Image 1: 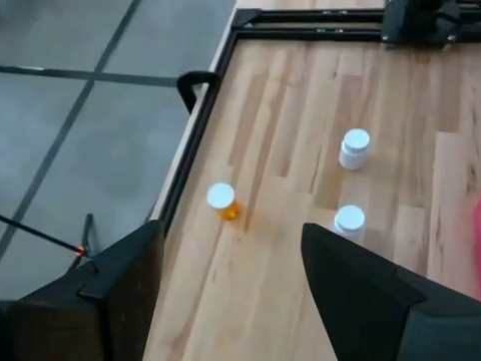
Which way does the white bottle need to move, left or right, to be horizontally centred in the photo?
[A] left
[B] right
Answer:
A
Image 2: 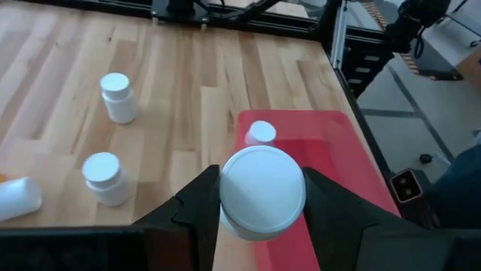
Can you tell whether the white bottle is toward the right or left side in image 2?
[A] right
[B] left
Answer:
B
